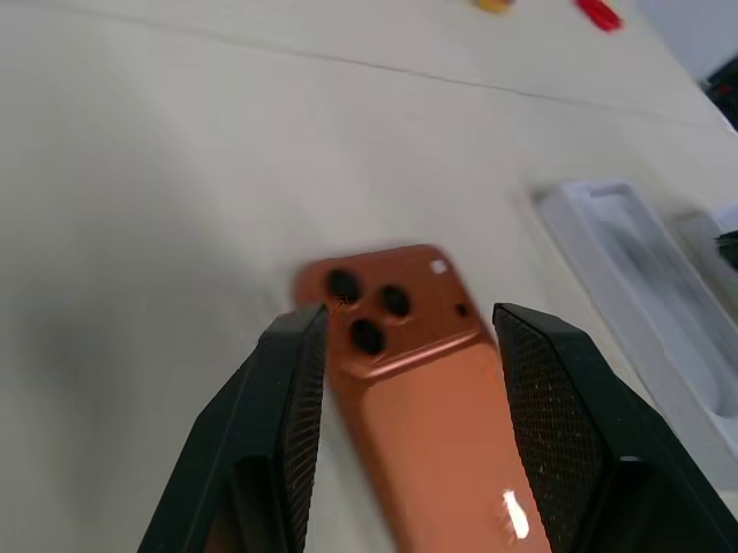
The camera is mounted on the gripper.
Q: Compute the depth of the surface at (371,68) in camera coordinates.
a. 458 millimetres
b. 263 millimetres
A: b
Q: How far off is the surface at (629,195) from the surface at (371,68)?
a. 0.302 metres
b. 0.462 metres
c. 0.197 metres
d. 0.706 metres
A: c
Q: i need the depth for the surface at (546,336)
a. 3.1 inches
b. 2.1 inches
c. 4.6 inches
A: a
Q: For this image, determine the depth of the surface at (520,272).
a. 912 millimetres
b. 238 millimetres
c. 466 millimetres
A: b
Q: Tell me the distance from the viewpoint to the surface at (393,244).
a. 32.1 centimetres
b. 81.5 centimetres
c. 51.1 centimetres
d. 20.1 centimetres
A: d
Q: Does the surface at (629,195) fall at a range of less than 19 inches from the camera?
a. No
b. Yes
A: b
